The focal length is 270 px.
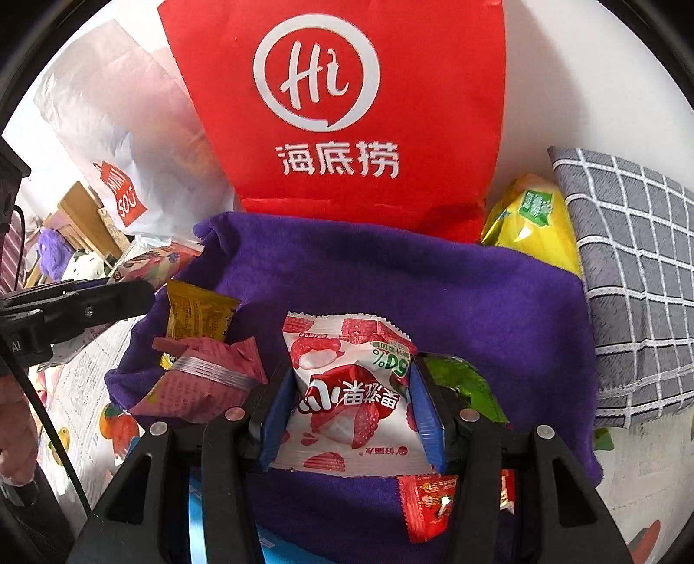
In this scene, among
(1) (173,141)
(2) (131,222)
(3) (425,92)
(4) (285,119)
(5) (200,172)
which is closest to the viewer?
(3) (425,92)

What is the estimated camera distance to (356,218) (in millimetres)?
209

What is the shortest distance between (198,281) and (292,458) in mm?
196

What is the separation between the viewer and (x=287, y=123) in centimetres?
15.4

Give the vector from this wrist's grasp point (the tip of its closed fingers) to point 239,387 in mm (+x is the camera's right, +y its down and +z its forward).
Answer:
(-63, 14, 1)

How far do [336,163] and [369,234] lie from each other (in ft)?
0.19

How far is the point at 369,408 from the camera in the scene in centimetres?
9.5

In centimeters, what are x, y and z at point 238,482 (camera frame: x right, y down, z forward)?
(-2.9, 4.7, 5.0)

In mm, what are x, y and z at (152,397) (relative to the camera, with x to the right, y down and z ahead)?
(-105, 53, 103)

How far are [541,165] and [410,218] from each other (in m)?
0.16

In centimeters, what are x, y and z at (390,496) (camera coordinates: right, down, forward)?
(2.1, 11.4, 11.9)

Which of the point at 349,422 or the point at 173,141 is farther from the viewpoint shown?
the point at 173,141

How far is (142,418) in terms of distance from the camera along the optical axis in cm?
9.9

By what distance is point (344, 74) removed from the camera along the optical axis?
0.378 ft

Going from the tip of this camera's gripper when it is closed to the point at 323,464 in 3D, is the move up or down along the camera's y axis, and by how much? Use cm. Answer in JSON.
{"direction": "down", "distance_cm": 2.7}

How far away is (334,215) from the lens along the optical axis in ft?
0.70

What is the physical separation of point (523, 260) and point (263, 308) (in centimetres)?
20.5

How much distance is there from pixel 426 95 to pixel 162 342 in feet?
0.68

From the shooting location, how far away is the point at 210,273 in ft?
0.76

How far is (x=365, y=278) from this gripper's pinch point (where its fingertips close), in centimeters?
9.4

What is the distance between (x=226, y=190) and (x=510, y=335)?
29.8 centimetres

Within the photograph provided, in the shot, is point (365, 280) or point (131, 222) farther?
point (131, 222)

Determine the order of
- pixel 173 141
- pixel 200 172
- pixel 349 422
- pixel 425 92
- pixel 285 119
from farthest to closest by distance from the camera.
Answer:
pixel 200 172 > pixel 173 141 > pixel 285 119 > pixel 425 92 > pixel 349 422

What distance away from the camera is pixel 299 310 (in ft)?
0.68

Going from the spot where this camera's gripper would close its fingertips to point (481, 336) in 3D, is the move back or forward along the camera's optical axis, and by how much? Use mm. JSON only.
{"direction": "forward", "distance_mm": 37}

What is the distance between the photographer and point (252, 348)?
0.534 feet

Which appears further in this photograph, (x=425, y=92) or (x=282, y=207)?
(x=282, y=207)
